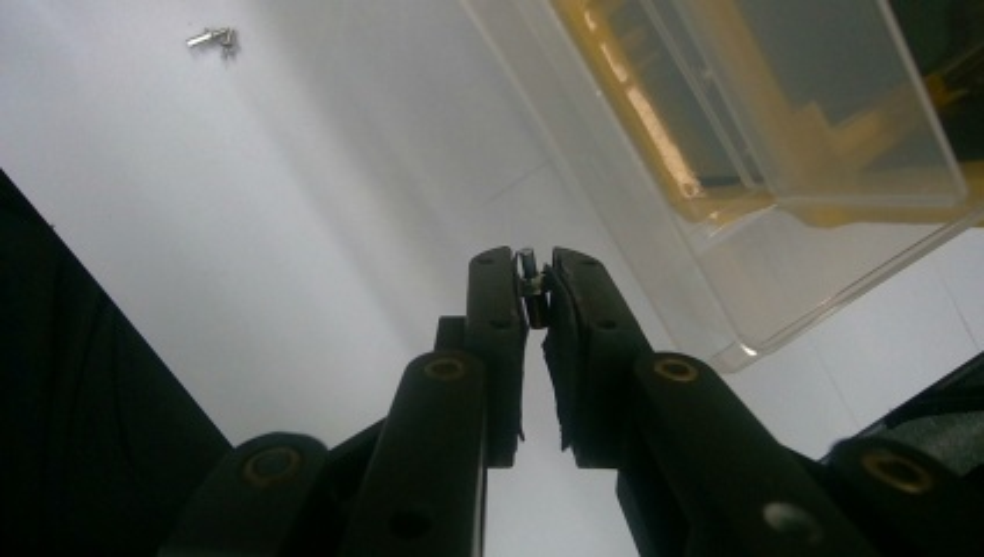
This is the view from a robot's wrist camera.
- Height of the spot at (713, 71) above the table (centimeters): 11.7
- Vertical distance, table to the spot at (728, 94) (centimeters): 11.7
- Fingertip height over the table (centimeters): 19.8
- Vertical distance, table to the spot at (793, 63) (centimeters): 12.3
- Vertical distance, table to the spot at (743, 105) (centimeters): 11.9
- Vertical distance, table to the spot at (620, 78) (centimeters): 2.5
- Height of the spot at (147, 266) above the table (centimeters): 0.0
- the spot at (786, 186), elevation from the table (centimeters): 12.0
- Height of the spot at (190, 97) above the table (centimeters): 0.0
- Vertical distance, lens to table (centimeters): 30.7
